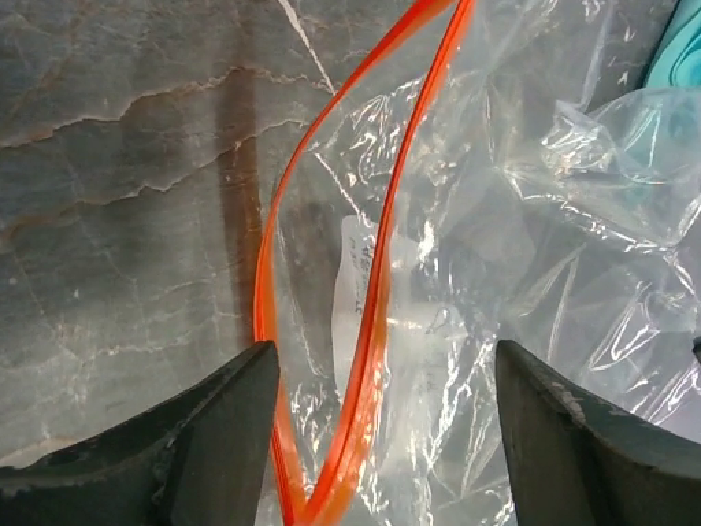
**Question:** Relative to the camera, is pixel (225, 56) farther off than pixel (326, 256)? Yes or no?
**Answer:** no

**Question:** What depth would a depth sensor at the camera report for pixel (173, 206)? Reply in plain English.
**Answer:** Judging by eye, pixel (173, 206) is 152 millimetres from the camera.

**Question:** Estimate how far from the lens pixel (128, 189) is. Reply in plain English.
**Answer:** The range from the camera to pixel (128, 189) is 143 millimetres.

